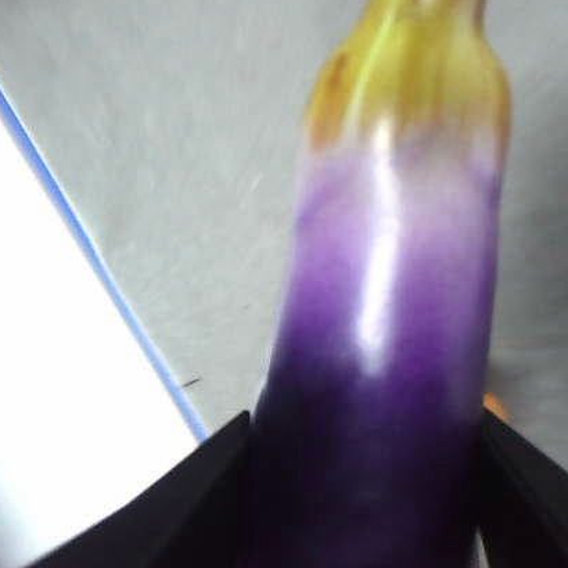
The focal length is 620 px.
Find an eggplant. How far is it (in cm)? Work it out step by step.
Pixel: (389, 295)
Endpoints: (291, 272), (492, 298)
Size in the image = sqrt((492 - 291)**2 + (298 - 272)**2) = 203 px
Actual size ~ 3.2 cm
Depth = focal length * actual size / size in the image = 620 * 3.2 / 203 = 9.8 cm
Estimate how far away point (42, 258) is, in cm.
28.6
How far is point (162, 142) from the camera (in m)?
0.278
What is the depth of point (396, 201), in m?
0.091
